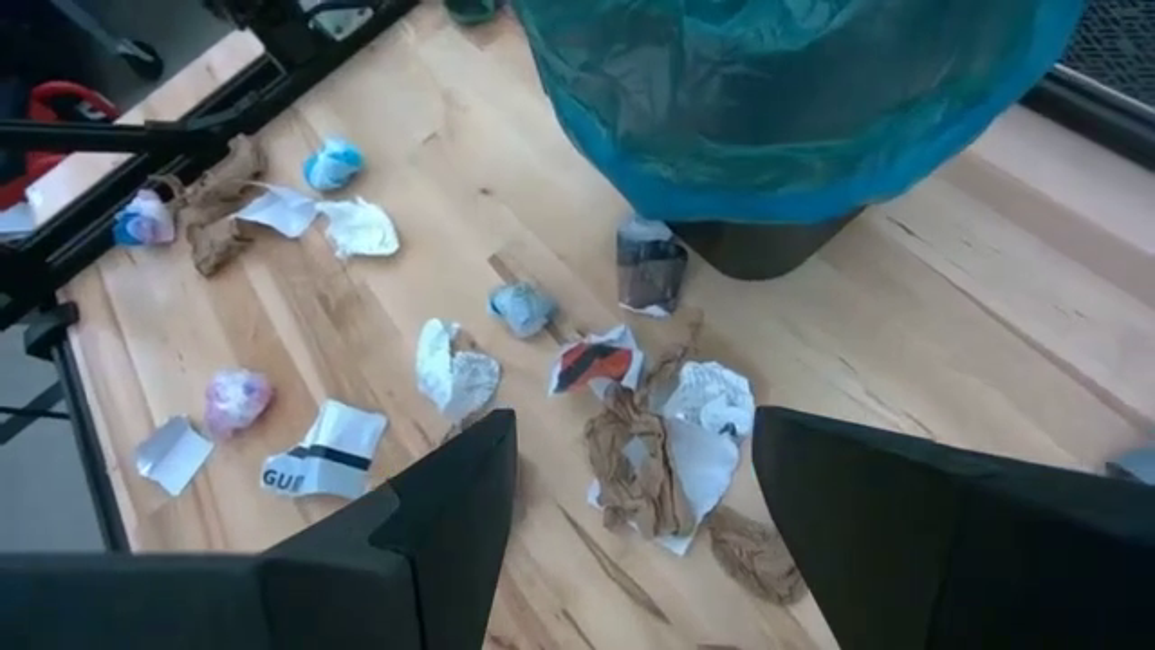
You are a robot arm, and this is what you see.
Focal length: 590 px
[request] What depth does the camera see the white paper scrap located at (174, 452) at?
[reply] About 18.7in
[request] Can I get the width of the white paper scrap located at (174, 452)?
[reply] About 2.0in
